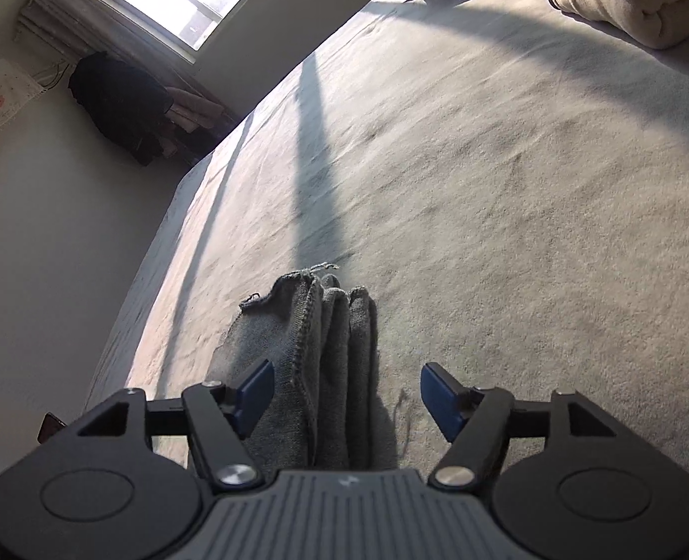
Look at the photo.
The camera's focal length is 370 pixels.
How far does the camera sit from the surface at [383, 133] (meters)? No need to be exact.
0.38 meters
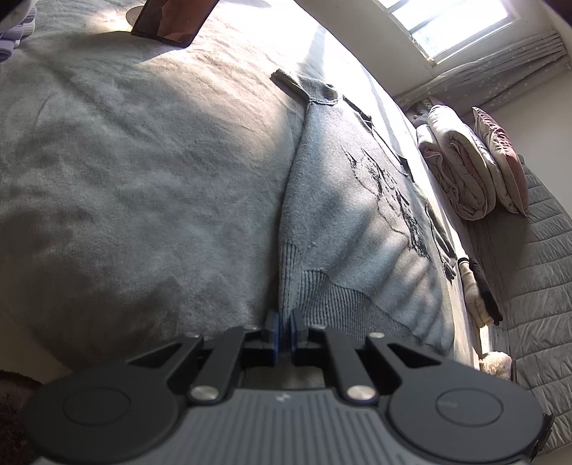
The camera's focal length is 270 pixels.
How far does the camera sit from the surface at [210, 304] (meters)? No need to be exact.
0.14 meters
